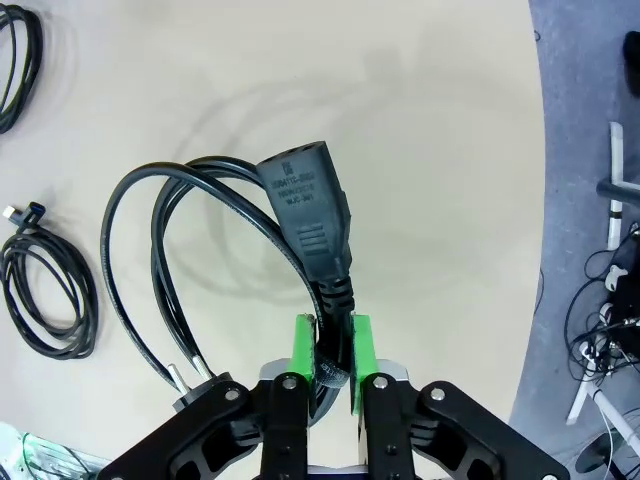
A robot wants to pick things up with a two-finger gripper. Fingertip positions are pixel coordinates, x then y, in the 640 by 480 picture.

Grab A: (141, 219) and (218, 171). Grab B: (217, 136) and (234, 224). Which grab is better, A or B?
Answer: B

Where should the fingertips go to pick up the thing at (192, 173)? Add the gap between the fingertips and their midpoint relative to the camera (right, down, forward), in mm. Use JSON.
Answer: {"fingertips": [[190, 142], [202, 201]], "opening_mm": 33, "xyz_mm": [-69, -41, 188]}

